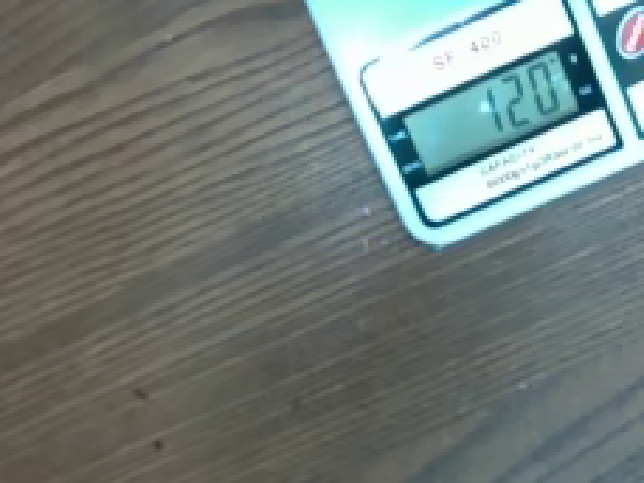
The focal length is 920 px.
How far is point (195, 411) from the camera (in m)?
0.32
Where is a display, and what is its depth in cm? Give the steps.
Position in the image: (513, 102)
Endpoints: (416, 145), (566, 81)
Apparent size = sqrt((566 - 416)^2 + (145 - 81)^2) = 163 px
Real size ≈ 5.1 cm
Distance from the camera = focal length * real size / apparent size = 920 * 5.1 / 163 = 28.8 cm
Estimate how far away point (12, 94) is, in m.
0.31
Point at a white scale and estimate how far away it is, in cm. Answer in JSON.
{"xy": [563, 23], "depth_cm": 28.2}
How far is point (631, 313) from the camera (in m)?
0.31
